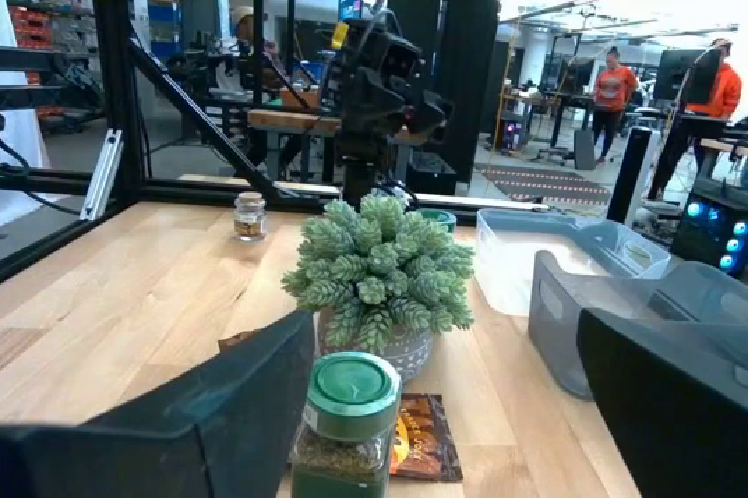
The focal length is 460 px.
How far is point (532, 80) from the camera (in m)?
4.796
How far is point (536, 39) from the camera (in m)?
4.664
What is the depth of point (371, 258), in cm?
31.8
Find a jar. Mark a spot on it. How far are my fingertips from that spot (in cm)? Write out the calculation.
Where the fingertips would meet: pixel (451, 331), depth ≈ 10.9 cm
Jar: pixel (249, 201), depth ≈ 62.4 cm
Forward = object depth − fingertip depth = 62.4 − 10.9 = 51.5 cm
Right of the fingertips ≈ -22.8 cm
Down from the fingertips ≈ -9.1 cm
Straight-line distance = √(forward² + right² + down²) = √(51.5² + (-22.8)² + (-9.1)²) = 57.1 cm
